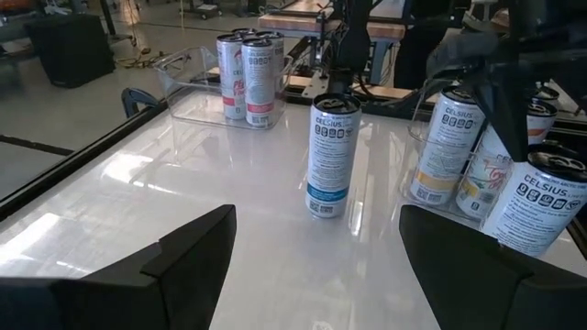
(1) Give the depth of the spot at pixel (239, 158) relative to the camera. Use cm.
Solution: Around 51.7 cm
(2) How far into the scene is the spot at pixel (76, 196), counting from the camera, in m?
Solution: Around 0.428 m
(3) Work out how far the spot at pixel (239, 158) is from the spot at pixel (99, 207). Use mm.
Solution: Around 218 mm
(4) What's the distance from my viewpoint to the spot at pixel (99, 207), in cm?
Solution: Around 41.0 cm
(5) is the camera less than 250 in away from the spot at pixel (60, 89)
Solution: Yes
